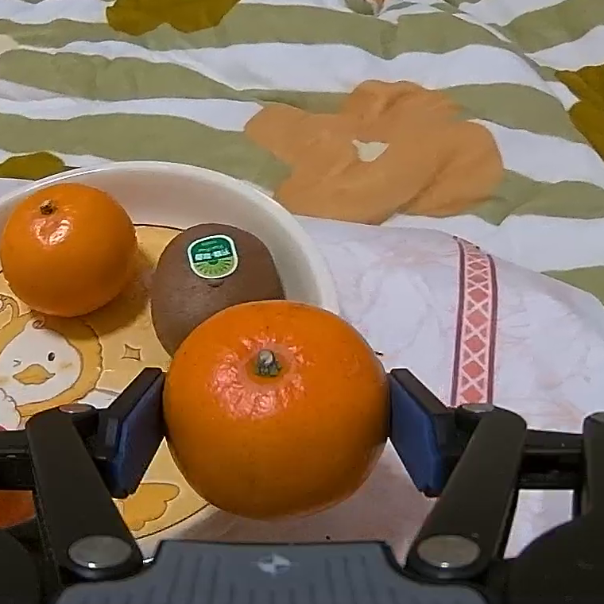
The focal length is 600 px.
- Would a depth camera at this viewpoint give the large orange at (273,401) a greater depth reading than the kiwi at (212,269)?
= no
- Counting pixel rows from the top of the image, which of the kiwi or the large orange at (273,401) has the lower row index?
= the kiwi
- Under the convention that brightness falls off with distance from the lens in a depth image, which object shows up more dimly, the kiwi or the large orange at (273,401)?
= the kiwi
